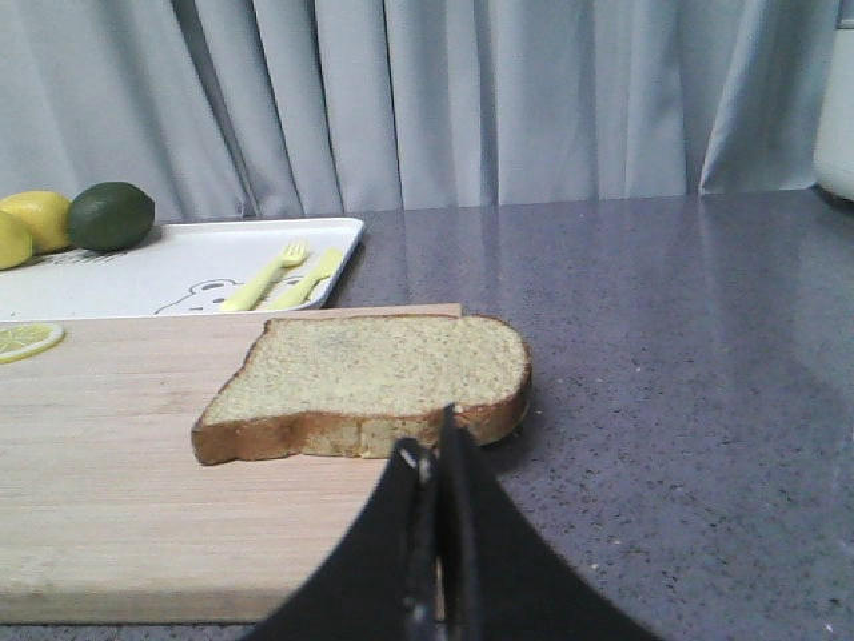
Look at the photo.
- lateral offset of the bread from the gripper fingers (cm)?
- left by 5 cm
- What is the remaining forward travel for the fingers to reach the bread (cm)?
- about 17 cm
